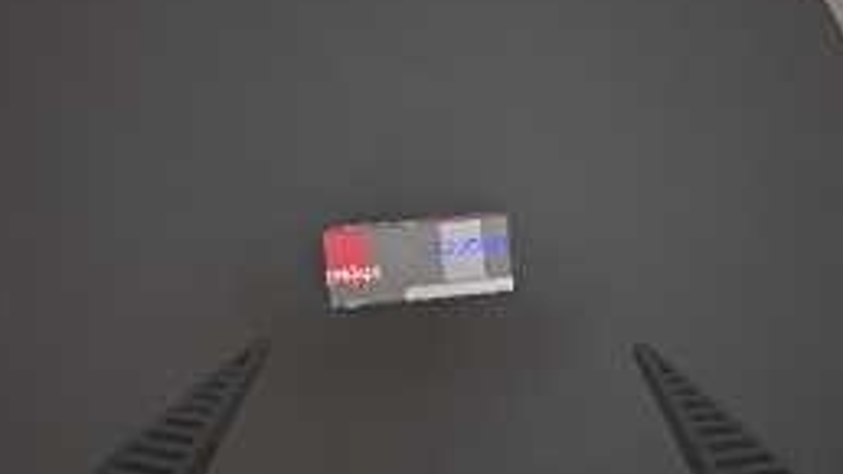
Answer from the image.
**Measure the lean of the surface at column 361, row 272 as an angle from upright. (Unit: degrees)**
Around 90°

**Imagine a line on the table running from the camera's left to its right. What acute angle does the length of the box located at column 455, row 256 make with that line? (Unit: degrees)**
Around 6°

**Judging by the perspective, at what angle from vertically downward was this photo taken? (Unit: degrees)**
Around 6°

